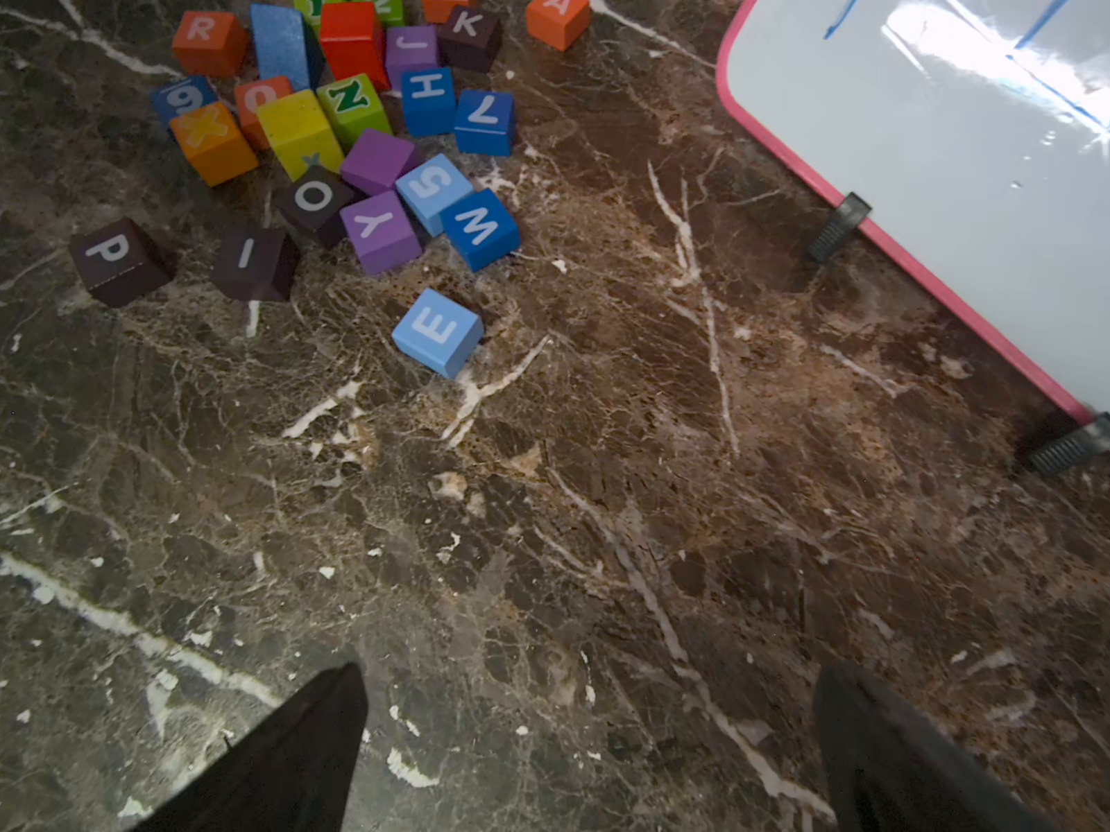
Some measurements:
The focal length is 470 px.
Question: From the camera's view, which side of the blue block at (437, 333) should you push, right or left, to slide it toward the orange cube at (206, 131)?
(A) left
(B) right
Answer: (B) right

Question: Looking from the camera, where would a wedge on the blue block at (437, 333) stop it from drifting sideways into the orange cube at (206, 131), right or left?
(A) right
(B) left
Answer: (B) left

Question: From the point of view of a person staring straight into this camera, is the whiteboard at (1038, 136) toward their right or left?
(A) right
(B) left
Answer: (B) left

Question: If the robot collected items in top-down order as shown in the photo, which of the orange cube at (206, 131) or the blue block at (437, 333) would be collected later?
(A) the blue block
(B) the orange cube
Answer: (A) the blue block

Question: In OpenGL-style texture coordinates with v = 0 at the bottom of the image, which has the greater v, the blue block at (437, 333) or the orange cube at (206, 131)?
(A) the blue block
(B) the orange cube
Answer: (B) the orange cube

